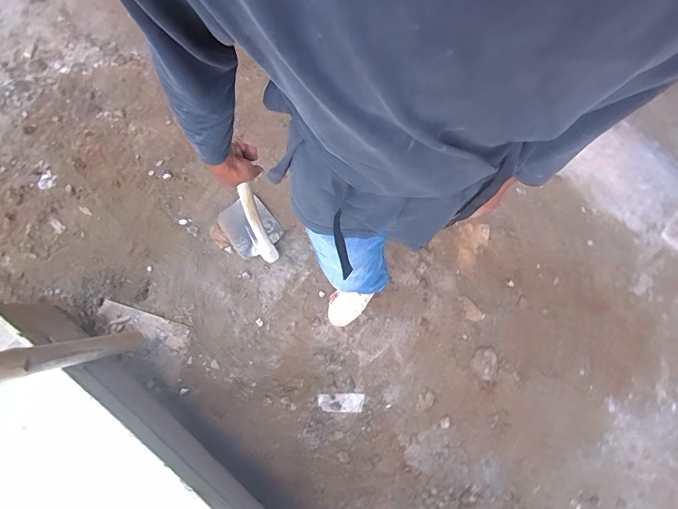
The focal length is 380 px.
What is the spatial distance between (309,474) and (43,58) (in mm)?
1659

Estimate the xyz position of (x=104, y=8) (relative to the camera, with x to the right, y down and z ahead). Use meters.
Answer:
(-0.850, -0.888, 1.385)

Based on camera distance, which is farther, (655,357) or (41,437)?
(655,357)

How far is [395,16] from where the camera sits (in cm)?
18.5

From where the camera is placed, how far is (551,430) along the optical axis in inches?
50.82

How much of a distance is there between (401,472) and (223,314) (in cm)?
77.0

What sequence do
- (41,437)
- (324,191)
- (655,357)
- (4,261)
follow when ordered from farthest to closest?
(655,357)
(4,261)
(41,437)
(324,191)

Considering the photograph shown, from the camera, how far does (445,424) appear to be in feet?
4.19

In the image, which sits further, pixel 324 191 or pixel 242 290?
pixel 242 290

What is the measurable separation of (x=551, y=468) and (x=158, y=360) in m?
1.32

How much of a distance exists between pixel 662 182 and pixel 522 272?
67.3 centimetres

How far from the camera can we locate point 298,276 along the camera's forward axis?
1.30 m

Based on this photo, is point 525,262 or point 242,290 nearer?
point 242,290

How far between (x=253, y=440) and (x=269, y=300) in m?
0.43

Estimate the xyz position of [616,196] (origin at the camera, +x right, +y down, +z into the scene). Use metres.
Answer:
(1.047, -0.219, 1.447)

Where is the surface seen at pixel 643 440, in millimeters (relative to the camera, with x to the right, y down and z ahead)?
(1042, 637, 1311)

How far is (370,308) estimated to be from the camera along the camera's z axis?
4.356 ft

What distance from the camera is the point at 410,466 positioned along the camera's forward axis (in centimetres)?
124.1

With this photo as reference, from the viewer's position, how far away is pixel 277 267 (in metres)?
1.30

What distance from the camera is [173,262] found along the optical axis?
1272 mm

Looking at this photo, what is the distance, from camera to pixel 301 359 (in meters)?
1.27

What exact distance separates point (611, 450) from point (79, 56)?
7.515 ft

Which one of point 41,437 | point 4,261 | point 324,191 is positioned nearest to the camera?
point 324,191
